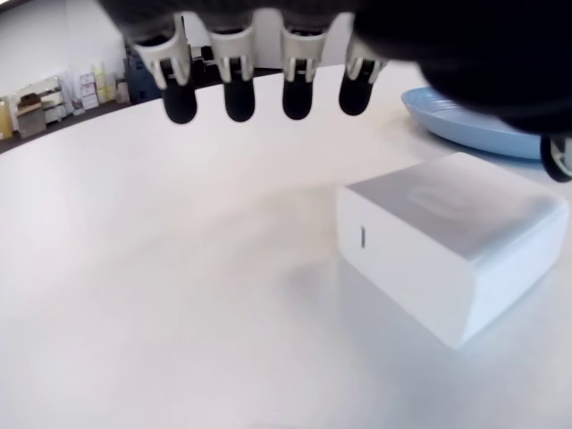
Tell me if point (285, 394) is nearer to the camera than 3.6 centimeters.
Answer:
Nope
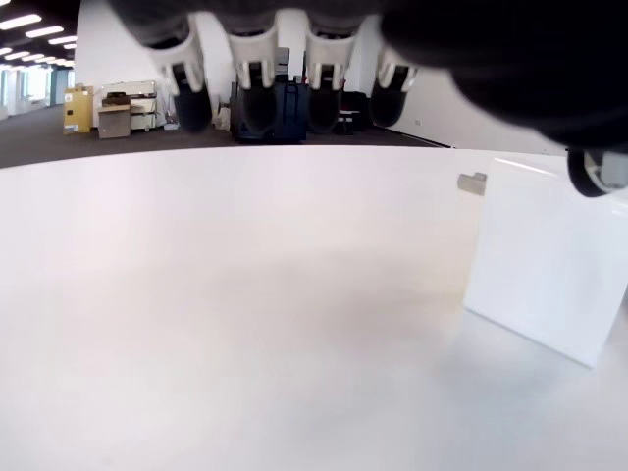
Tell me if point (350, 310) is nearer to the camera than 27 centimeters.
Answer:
Yep
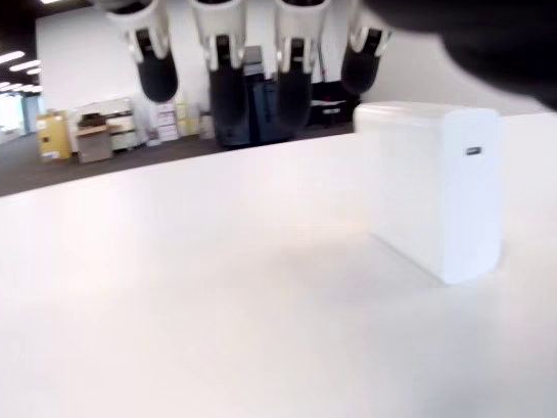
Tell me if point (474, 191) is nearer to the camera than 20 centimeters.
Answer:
Yep
